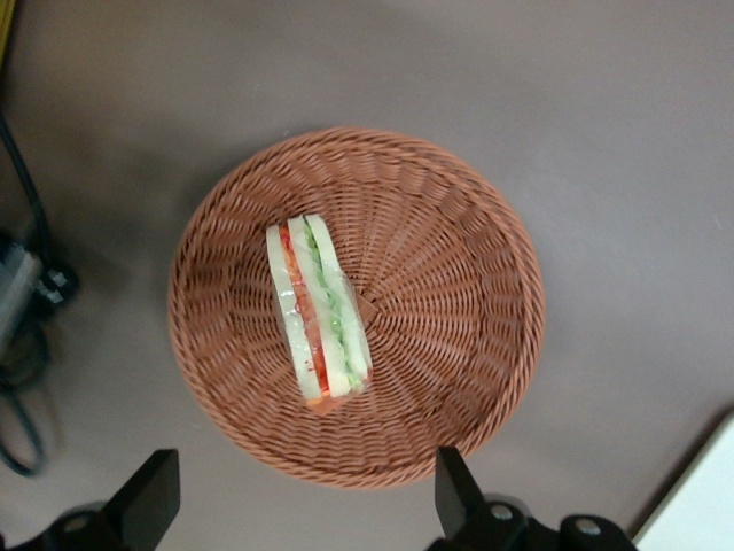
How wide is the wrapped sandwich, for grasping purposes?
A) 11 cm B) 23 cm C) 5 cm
C)
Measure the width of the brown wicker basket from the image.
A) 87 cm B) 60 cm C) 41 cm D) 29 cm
D)
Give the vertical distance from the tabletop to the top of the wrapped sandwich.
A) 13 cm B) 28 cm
A)
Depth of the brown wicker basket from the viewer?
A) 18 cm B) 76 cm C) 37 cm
C)
